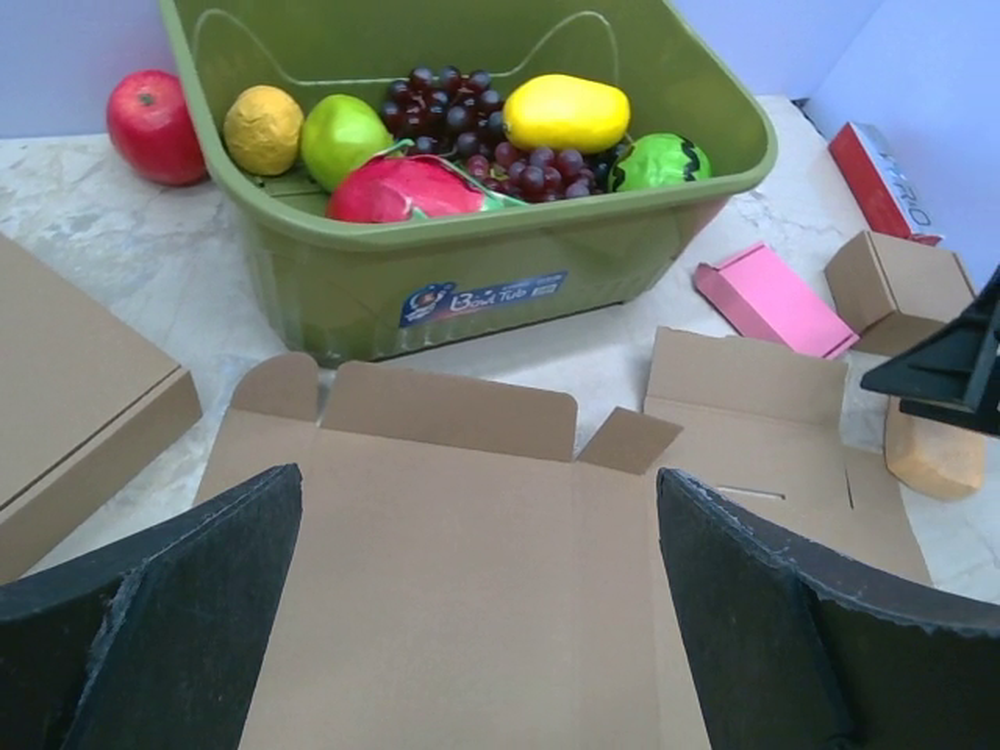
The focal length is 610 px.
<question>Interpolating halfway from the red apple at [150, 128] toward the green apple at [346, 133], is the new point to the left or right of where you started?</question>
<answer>Right.</answer>
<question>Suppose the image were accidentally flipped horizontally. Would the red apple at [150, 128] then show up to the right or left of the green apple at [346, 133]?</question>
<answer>Right.</answer>
